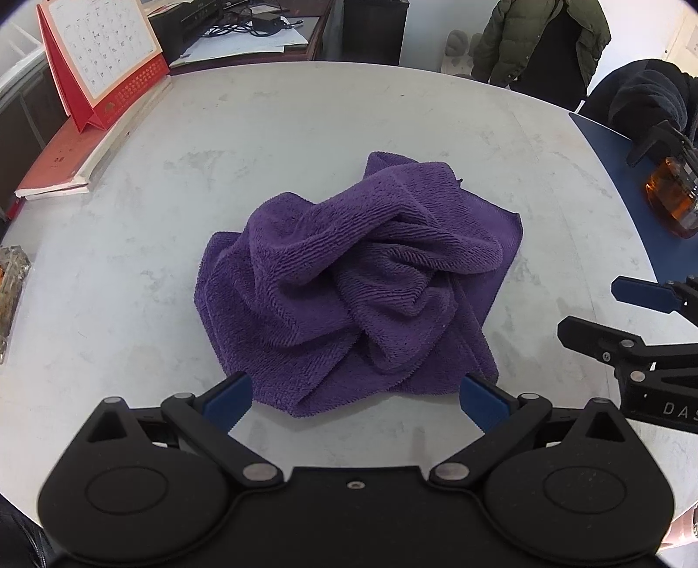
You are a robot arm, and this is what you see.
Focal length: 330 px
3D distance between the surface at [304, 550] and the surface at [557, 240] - 35.0 cm
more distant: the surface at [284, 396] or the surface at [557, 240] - the surface at [557, 240]
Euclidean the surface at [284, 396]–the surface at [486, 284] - 18.4 cm
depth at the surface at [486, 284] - 25.8 cm
